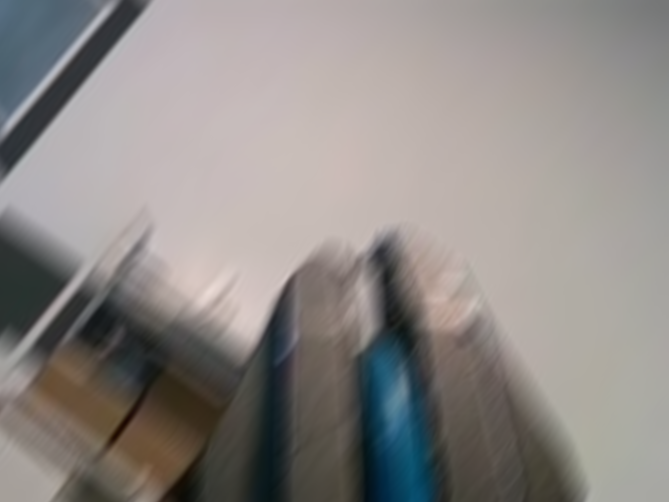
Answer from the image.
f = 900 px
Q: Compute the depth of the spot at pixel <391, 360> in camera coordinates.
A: 3.3 inches
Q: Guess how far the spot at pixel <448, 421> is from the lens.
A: 3.1 inches
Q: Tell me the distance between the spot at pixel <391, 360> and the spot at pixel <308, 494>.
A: 0.7 inches
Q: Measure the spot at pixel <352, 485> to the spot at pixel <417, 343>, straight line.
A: 0.7 inches
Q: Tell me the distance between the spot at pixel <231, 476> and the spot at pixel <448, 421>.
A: 0.8 inches
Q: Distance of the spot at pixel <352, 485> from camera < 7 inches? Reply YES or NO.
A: YES
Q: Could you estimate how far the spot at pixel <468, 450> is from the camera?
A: 3.0 inches
